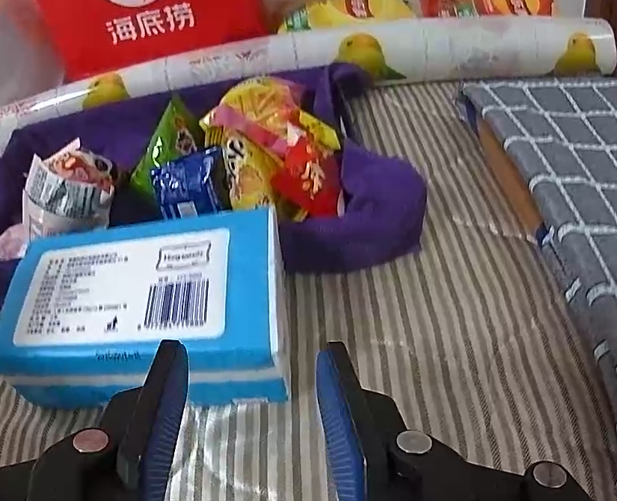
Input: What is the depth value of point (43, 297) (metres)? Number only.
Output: 0.213
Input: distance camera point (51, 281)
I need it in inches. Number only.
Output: 8.6
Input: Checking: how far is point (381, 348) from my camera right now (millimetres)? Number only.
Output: 244
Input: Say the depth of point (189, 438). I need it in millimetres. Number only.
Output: 216
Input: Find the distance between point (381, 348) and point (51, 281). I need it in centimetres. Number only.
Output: 18.2
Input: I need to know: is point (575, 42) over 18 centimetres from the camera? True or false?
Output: True
